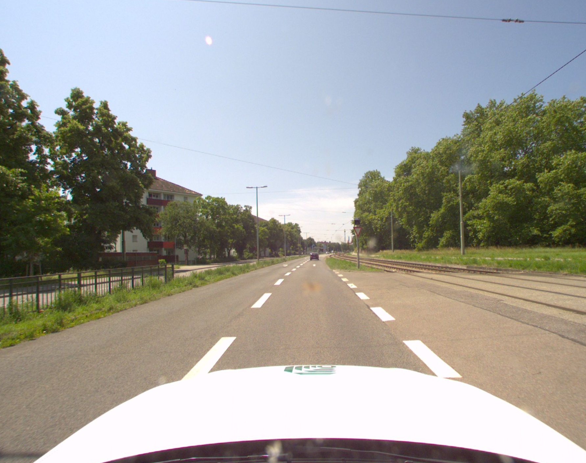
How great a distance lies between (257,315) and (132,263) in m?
39.8

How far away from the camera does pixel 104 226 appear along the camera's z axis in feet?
95.6

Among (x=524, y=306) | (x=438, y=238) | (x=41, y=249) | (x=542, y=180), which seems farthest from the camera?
(x=438, y=238)

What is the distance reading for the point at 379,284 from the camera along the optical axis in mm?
13153

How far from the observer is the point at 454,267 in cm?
2266

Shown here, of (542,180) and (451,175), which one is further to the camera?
(451,175)

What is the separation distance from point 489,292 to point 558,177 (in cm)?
4286

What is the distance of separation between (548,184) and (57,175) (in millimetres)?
57632

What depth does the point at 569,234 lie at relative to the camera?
40.0 meters

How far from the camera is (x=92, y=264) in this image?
2928 cm

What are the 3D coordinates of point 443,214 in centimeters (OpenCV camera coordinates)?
(2466, -266, 5133)

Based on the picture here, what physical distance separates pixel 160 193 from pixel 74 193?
101ft

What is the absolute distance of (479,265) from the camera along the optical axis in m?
20.2

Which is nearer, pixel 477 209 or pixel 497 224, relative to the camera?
pixel 497 224

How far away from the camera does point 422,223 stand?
57.3 meters

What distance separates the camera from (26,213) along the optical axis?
79.2ft

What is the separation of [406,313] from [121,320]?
21.8 ft

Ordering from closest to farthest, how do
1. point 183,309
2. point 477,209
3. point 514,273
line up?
point 183,309 < point 514,273 < point 477,209

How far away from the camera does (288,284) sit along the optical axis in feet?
50.1

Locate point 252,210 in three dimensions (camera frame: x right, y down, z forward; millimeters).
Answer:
(-9985, -4978, 80291)

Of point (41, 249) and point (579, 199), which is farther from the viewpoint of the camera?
point (579, 199)

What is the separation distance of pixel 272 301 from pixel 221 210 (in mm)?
50877

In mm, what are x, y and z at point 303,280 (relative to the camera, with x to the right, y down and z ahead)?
(583, 2638, 17276)
